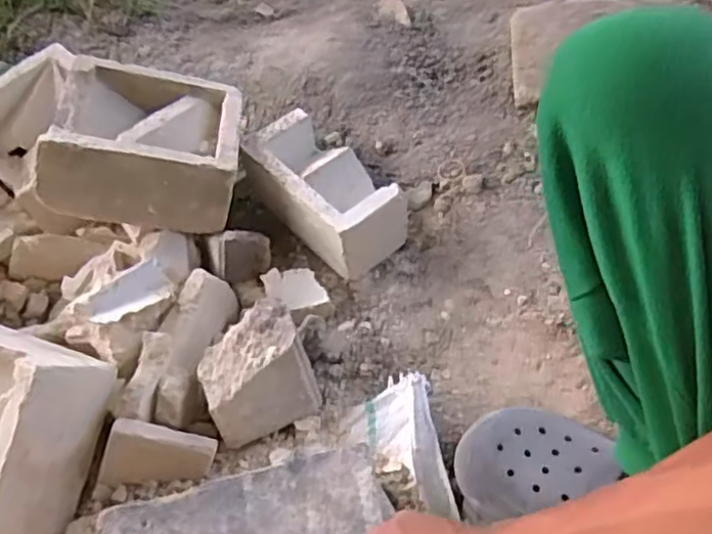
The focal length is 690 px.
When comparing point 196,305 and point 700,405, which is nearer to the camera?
point 700,405

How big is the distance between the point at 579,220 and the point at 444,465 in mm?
371

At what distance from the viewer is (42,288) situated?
2.950ft

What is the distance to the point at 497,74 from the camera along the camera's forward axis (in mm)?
985

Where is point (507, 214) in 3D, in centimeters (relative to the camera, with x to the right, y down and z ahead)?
(19.6, -6.8, 85.9)

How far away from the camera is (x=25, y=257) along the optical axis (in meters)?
0.873

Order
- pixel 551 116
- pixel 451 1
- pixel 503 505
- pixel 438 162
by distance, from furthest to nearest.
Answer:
1. pixel 451 1
2. pixel 438 162
3. pixel 503 505
4. pixel 551 116

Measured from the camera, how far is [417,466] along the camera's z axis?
66.9 centimetres

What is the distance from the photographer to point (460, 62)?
40.69 inches

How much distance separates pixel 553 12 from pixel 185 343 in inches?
26.74

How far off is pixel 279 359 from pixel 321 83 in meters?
0.472

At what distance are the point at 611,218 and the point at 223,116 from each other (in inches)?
23.34

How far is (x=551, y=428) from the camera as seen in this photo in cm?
63.5

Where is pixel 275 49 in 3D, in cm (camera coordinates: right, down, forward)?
(-12.4, -34.7, 110.4)

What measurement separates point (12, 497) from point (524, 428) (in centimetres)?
45.3

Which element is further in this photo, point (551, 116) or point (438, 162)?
point (438, 162)

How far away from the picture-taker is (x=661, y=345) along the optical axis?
370 millimetres

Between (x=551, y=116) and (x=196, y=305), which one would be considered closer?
(x=551, y=116)

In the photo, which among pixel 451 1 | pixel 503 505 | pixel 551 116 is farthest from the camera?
pixel 451 1

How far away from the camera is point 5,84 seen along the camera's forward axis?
95.4 centimetres

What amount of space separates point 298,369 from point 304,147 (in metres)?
0.340

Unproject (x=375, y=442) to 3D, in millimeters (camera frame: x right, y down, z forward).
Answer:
(23, 180, 714)

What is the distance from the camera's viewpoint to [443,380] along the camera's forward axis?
29.81 inches
